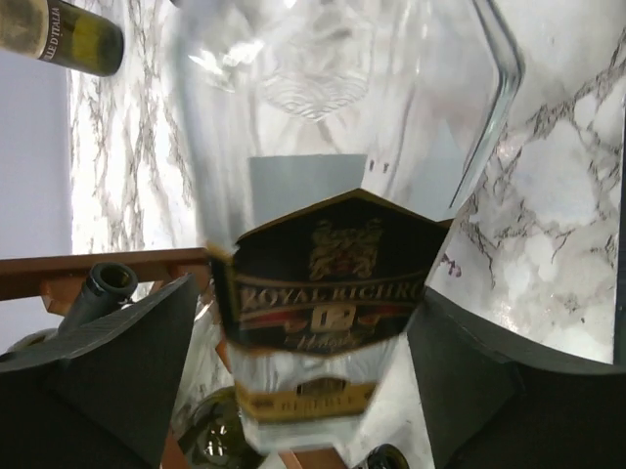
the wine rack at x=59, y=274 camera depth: 29.0 cm
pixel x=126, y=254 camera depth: 33.8 cm
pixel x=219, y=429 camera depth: 31.6 cm
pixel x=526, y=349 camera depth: 8.1 cm
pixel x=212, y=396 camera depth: 34.1 cm
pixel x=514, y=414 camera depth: 6.7 cm
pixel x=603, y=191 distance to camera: 20.1 cm
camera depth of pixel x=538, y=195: 21.9 cm
